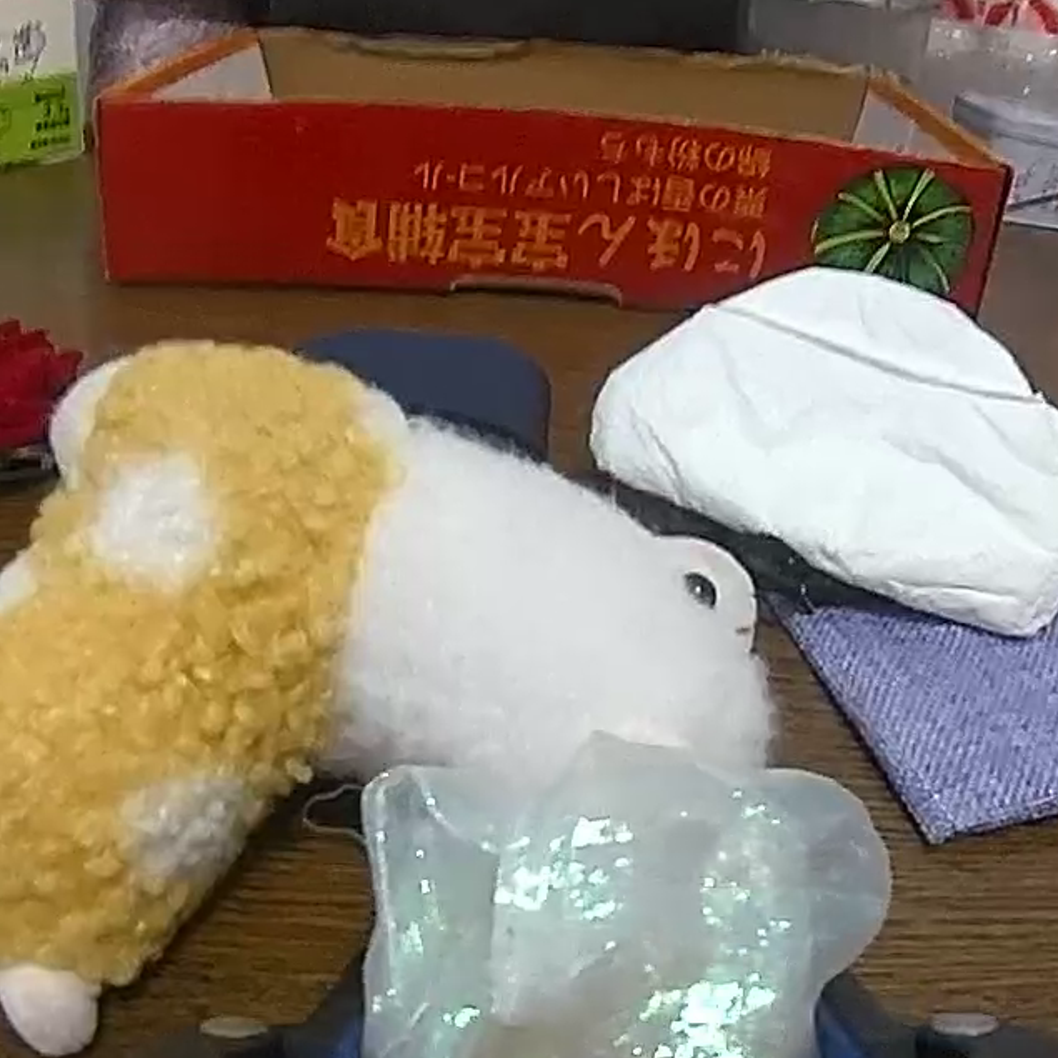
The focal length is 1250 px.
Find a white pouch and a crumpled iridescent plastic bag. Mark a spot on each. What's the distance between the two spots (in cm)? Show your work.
White pouch: pixel (845, 459), depth: about 26.8 cm
Crumpled iridescent plastic bag: pixel (595, 975), depth: about 11.3 cm
Gap across the image: about 9.2 cm
Depth gap = 26.8 - 11.3 = 15.5 cm
Straight-line distance = sqrt(gap across the image^2 + depth gap^2) = sqrt(9.2^2 + 15.5^2) = 18.0 cm
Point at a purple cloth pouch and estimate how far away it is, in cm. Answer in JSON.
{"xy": [1012, 692], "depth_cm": 24.6}
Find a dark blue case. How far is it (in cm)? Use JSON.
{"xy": [445, 384], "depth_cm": 28.8}
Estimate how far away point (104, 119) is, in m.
0.380
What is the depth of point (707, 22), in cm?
60.1
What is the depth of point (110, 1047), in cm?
16.1
